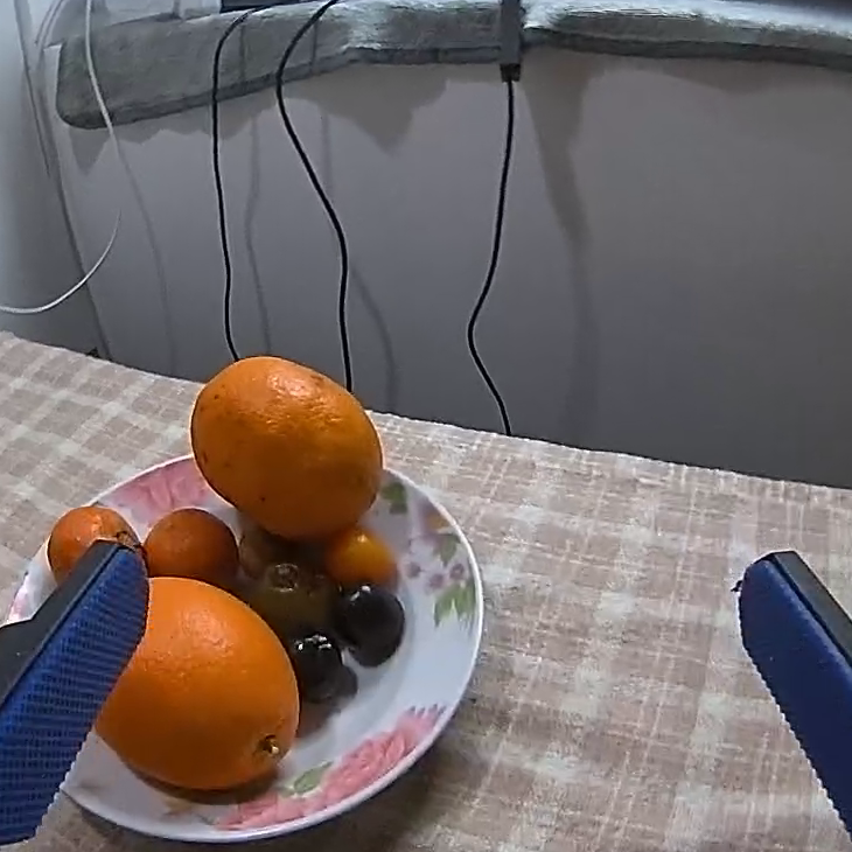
> Which is closest to the camera between the floral white plate and the big orange @ 288,446?
Between the floral white plate and the big orange @ 288,446, the lens is nearest to the floral white plate.
> How much jaw opening does the big orange @ 288,446 require, in metres?
In reality, the big orange @ 288,446 is 0.070 metres wide.
> Determine the distance from the big orange @ 288,446 to the floral white plate @ 360,752. Measure in metres.
In the real scene, the big orange @ 288,446 and the floral white plate @ 360,752 are separated by 0.100 metres, point to point.
